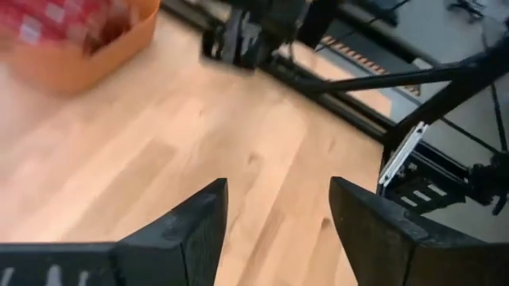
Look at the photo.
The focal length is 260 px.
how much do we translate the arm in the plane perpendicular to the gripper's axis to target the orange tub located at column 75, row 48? 253 mm left / 62 mm up.
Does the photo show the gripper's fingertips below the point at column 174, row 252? No.
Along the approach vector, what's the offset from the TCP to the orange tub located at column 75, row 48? Approximately 268 mm.
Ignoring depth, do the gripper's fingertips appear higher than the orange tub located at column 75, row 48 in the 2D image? No.
